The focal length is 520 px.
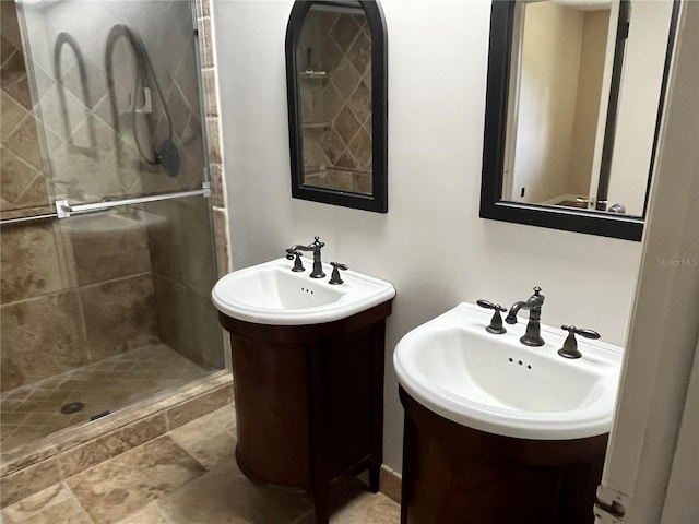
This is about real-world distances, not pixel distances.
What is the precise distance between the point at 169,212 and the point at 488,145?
1.69 m

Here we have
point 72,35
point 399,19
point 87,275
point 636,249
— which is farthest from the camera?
point 87,275

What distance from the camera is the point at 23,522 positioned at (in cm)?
182

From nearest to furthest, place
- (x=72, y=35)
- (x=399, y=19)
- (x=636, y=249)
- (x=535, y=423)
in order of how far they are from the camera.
(x=535, y=423)
(x=636, y=249)
(x=399, y=19)
(x=72, y=35)

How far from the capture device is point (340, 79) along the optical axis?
1759 mm

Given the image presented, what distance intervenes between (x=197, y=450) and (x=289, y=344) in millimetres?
996

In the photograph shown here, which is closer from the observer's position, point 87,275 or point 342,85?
point 342,85

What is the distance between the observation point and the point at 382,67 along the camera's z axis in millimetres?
1587

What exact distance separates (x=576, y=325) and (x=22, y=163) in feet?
7.93

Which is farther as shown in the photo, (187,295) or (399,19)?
(187,295)

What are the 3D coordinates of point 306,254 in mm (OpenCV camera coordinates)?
(-172, -28, 2064)

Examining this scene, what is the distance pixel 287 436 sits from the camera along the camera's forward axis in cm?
166

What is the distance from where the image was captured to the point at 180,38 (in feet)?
7.45

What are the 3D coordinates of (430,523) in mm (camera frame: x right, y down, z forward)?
(200, 642, 1271)

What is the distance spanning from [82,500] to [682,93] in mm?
2232

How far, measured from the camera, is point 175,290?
274 cm

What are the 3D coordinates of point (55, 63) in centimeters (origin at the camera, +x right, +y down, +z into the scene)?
(-128, -86, 225)

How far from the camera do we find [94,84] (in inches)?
92.5

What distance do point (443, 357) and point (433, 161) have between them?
0.58 meters

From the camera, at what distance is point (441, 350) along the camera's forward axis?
1.40 metres

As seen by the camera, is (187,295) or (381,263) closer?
(381,263)

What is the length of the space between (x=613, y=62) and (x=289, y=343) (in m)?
1.11

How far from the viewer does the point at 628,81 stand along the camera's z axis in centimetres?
117
